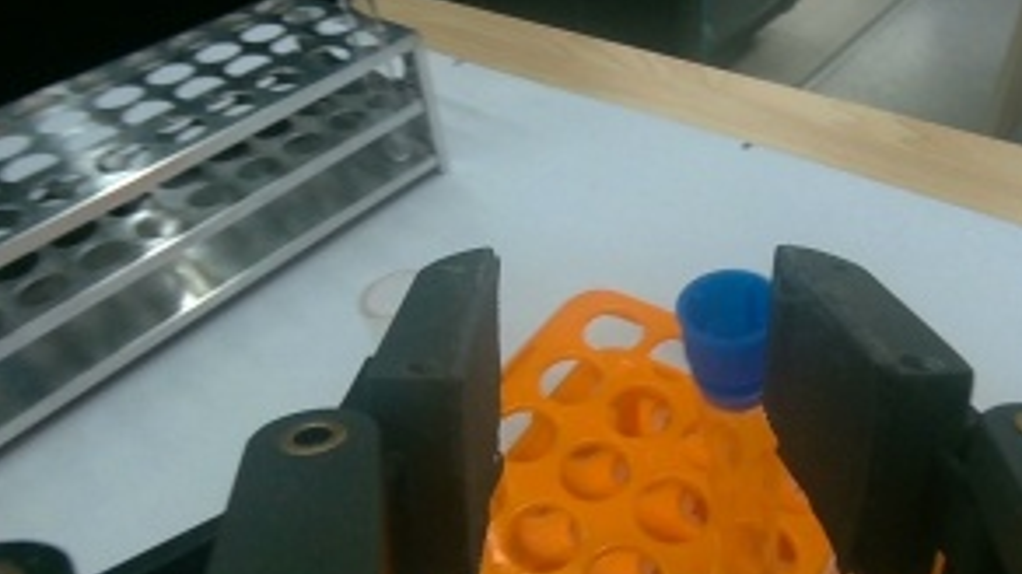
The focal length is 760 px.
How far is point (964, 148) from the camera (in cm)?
40.9
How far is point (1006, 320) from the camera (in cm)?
28.8
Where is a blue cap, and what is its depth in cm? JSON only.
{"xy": [722, 309], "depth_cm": 10.6}
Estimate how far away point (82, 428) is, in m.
0.280
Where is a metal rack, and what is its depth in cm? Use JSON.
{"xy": [54, 232], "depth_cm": 25.4}
